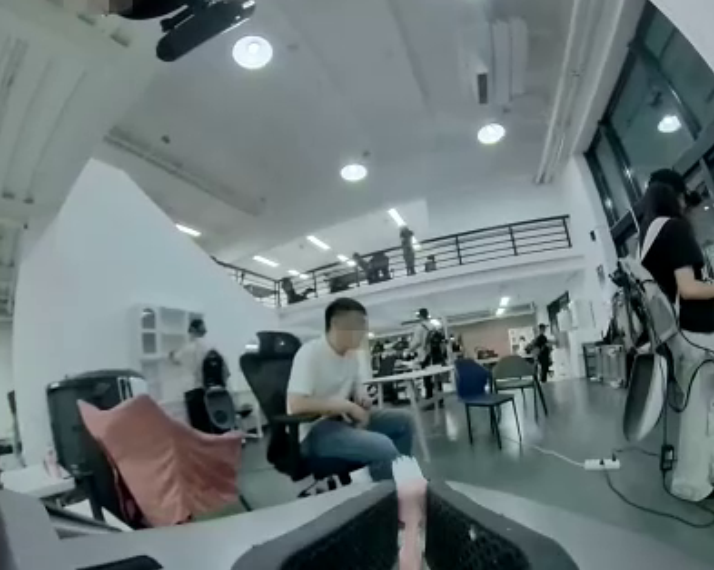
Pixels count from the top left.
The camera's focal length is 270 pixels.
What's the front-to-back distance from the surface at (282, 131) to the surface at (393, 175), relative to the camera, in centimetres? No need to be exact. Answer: 80
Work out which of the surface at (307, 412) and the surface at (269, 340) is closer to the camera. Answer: surface at (307, 412)
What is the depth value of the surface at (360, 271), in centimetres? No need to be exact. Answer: 688
